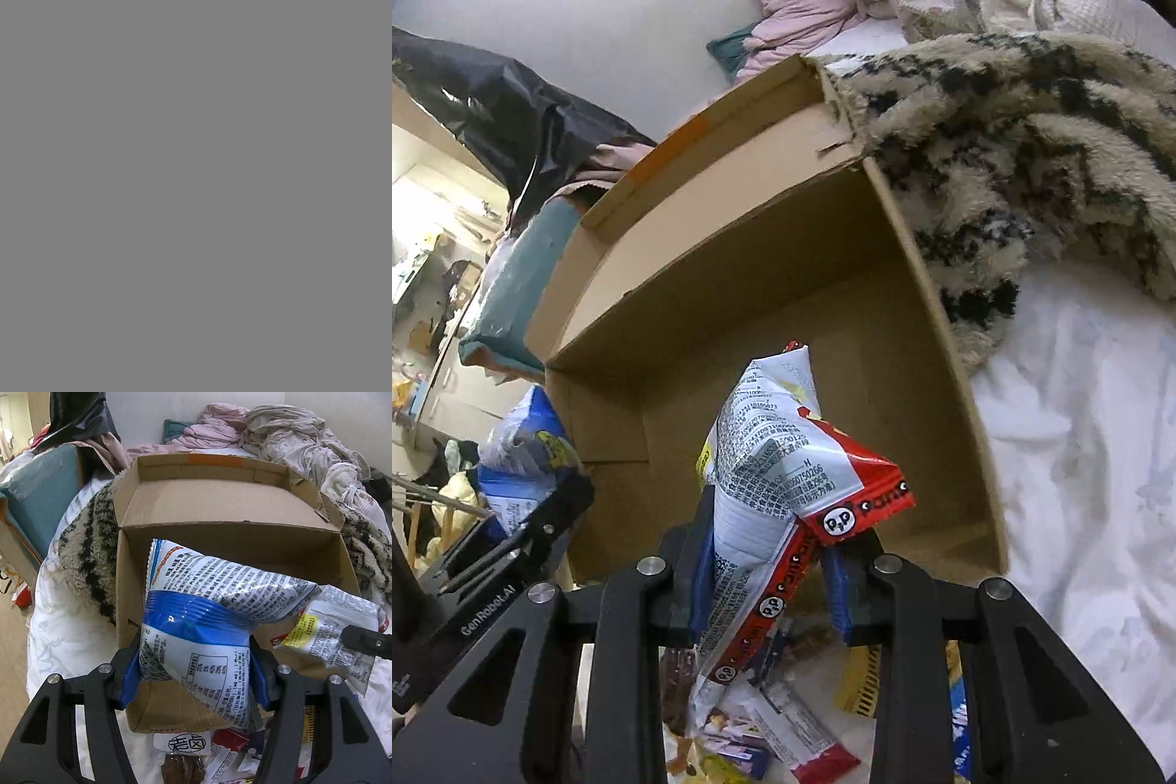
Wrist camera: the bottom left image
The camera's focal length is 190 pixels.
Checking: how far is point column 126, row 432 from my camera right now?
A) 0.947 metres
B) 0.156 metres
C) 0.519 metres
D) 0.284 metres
A
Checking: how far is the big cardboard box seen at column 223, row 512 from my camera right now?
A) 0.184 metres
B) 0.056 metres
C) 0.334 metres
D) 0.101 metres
A
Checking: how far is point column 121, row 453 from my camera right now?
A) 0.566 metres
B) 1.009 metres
A
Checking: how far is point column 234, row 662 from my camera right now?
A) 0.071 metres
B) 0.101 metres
A
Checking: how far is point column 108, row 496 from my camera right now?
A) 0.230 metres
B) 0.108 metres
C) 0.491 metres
A
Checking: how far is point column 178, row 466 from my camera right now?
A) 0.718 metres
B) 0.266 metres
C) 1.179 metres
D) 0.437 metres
B
